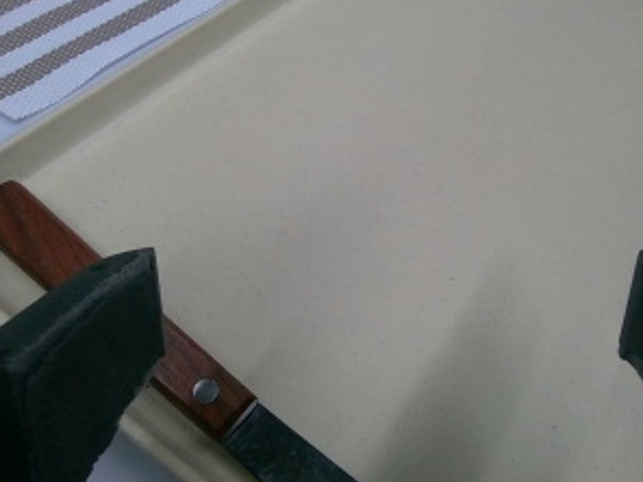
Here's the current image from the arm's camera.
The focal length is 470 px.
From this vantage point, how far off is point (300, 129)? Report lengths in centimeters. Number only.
17.7
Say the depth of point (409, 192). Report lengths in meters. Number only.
0.164
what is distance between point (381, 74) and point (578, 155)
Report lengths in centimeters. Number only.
8.6
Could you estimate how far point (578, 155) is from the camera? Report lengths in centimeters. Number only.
17.9
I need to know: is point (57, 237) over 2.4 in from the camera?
Yes
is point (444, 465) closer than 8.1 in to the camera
Yes
